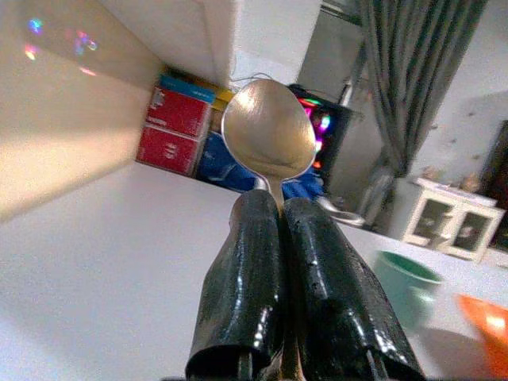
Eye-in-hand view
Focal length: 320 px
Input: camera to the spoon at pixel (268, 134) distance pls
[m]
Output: 0.131 metres
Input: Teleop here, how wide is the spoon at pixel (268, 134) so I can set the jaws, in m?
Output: 0.043 metres
